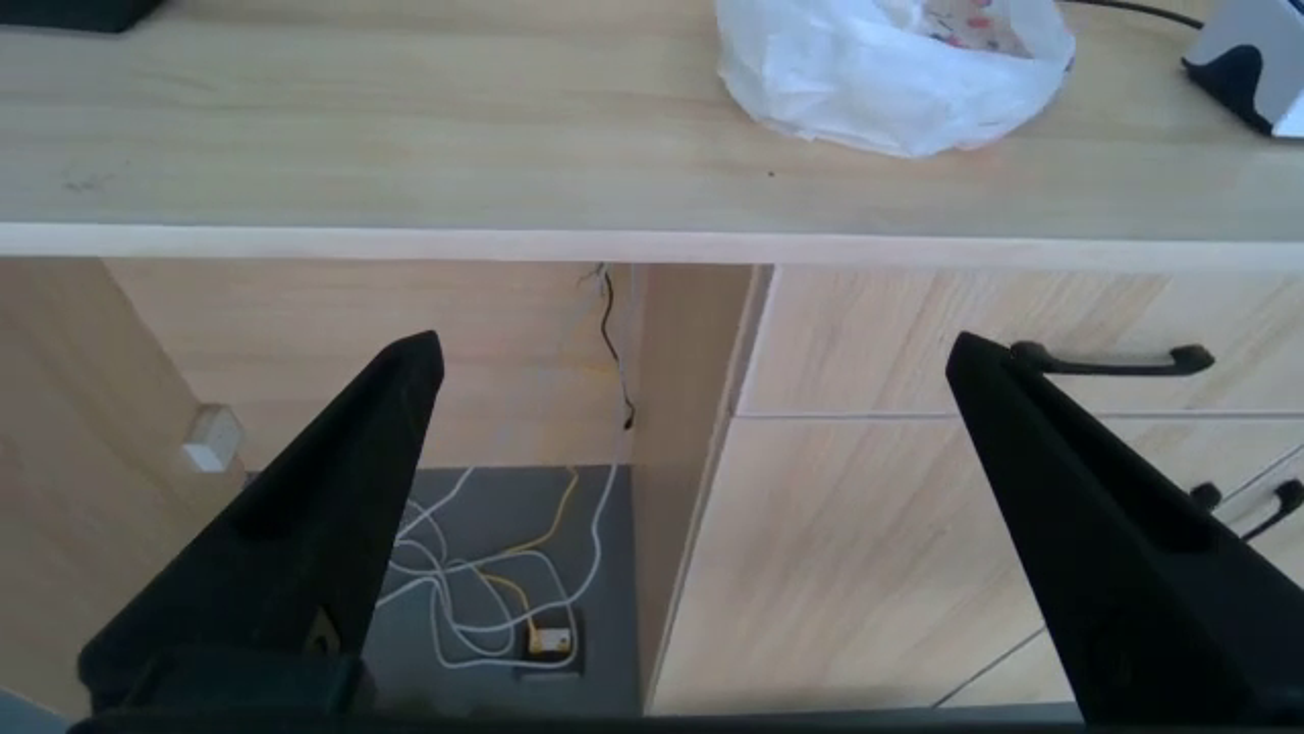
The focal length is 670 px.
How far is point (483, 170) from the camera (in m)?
0.341
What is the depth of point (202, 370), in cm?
103.8
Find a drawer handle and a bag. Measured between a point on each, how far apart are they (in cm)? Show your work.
Drawer handle: pixel (1192, 359), depth ≈ 40.5 cm
Bag: pixel (903, 78), depth ≈ 30.7 cm
Difference across the image ≈ 24.9 cm
Depth difference = 40.5 − 30.7 = 9.8 cm
Total distance = √(difference across the image² + depth difference²) = √(24.9² + 9.8²) = 26.8 cm
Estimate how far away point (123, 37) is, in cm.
42.0
